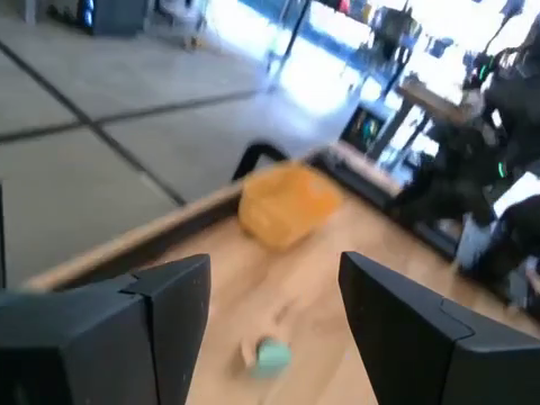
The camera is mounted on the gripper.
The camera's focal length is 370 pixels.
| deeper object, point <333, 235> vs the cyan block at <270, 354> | point <333, 235> |
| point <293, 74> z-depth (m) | 4.3 |
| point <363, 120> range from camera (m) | 2.7 |
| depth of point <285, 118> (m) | 3.2 |
